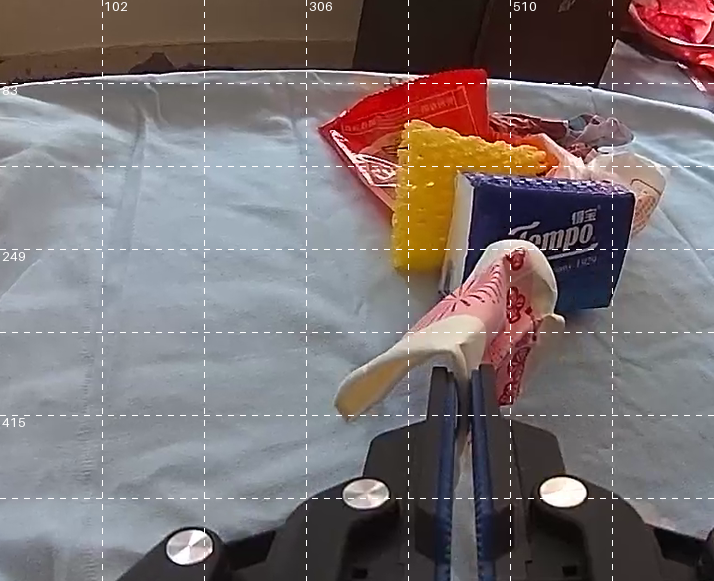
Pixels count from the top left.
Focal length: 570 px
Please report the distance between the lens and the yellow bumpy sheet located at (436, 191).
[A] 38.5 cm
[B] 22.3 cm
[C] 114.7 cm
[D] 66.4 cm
[B] 22.3 cm

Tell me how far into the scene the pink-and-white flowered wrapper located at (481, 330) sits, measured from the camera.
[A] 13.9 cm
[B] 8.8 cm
[A] 13.9 cm

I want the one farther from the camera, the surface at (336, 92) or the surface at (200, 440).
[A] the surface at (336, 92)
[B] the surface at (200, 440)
[A] the surface at (336, 92)

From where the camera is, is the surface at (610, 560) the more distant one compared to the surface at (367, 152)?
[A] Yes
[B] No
[B] No

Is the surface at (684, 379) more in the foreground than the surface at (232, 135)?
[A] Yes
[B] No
[A] Yes

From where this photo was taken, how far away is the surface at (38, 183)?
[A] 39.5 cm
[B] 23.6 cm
[B] 23.6 cm

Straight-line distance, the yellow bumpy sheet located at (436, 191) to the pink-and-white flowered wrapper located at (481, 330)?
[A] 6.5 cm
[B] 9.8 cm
[B] 9.8 cm

